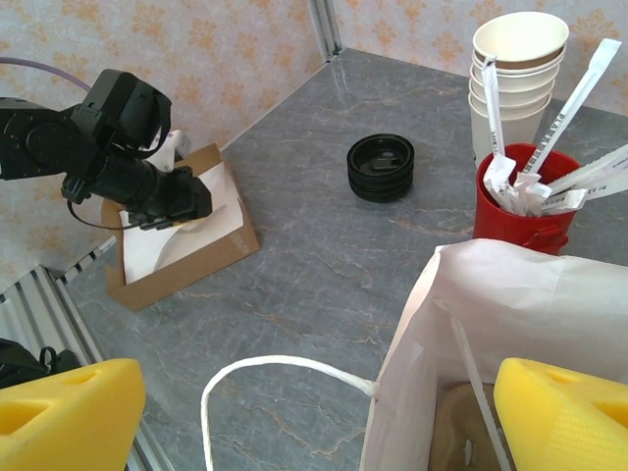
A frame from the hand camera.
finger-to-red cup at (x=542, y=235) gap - 330 mm
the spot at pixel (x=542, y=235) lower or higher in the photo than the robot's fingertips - higher
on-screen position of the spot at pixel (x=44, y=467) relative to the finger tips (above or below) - below
